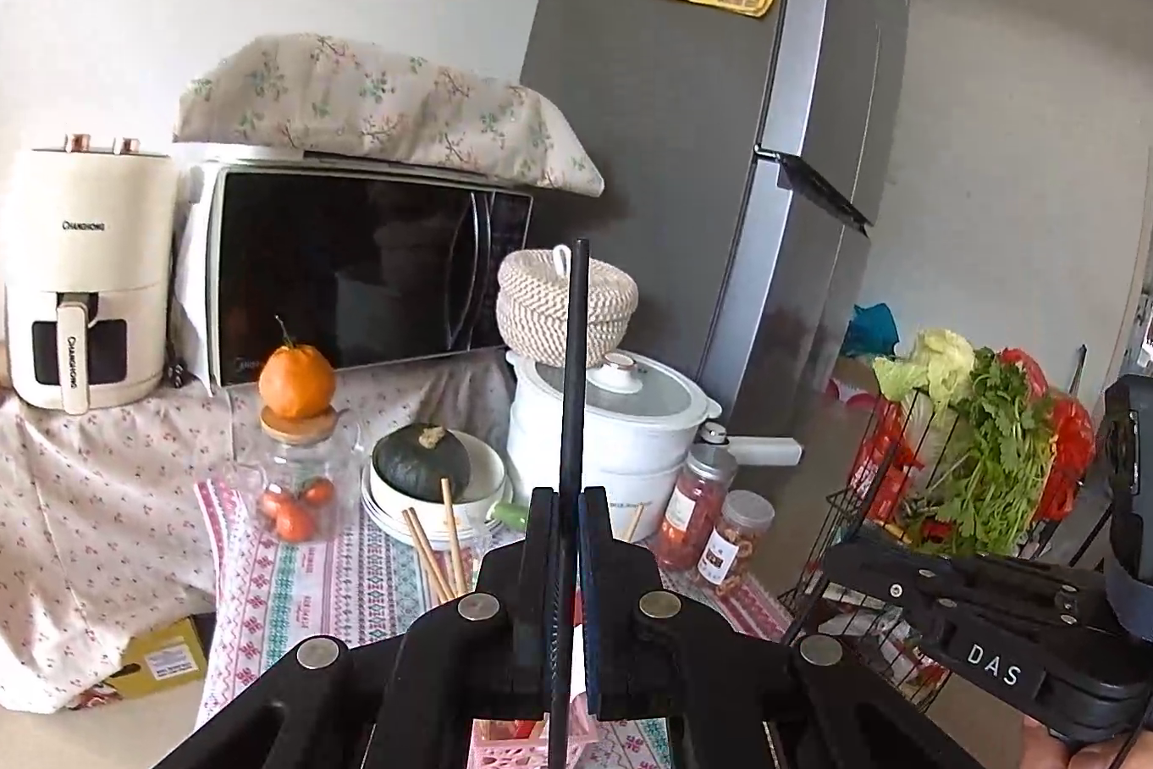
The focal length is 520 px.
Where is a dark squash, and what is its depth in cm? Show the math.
Position in the image: (418, 454)
Edge pixels: (374, 448), (470, 474)
Size in pixels = sqrt((470 - 374)**2 + (474 - 448)**2) = 99 px
Actual size ~ 11.0 cm
Depth = focal length * actual size / size in pixels = 520 * 11.0 / 99 = 57.8 cm
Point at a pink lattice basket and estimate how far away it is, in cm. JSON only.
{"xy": [503, 767], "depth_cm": 26.8}
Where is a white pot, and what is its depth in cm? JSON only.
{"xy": [644, 415], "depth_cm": 56.4}
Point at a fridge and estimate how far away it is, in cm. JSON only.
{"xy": [738, 140], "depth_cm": 72.5}
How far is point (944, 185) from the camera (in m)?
2.293
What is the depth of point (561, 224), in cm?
97.6
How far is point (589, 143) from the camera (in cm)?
90.7
